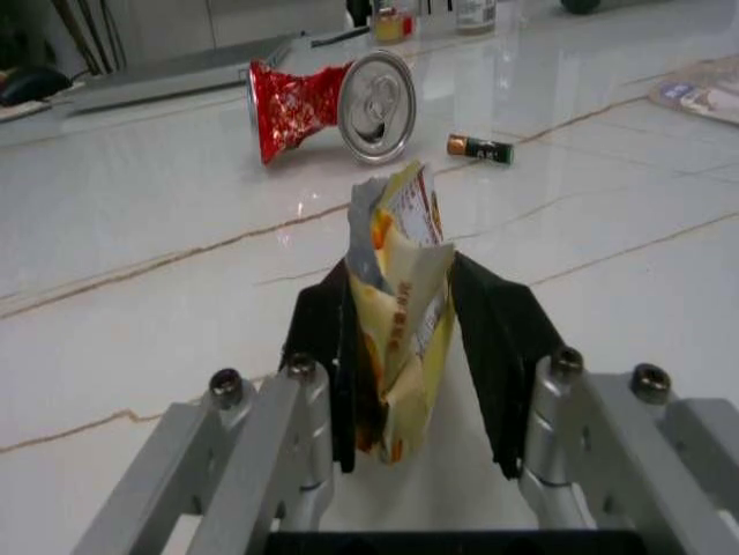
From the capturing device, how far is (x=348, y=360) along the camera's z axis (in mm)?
98

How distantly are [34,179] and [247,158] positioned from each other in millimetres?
229

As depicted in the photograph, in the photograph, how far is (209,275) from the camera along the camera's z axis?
0.210 meters

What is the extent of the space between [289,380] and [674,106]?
31.8 centimetres

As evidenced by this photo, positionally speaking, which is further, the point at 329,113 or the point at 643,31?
the point at 643,31

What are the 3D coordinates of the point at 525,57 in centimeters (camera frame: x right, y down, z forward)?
(17.7, -18.1, 40.5)

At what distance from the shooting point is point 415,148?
0.282 m

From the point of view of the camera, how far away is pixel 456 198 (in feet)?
0.740

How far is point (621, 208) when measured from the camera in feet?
0.640

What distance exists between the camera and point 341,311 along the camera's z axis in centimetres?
10.8

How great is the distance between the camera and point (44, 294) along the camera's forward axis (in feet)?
0.724

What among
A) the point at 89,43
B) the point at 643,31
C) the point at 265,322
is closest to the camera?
the point at 265,322

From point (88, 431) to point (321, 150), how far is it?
0.696 feet

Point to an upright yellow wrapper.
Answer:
(398, 313)

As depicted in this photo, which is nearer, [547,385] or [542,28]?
[547,385]

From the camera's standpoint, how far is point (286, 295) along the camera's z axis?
0.188m

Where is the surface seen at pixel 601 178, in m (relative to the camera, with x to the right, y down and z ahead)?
(0.140, -0.044, 0.218)

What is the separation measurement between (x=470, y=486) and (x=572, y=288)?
88mm
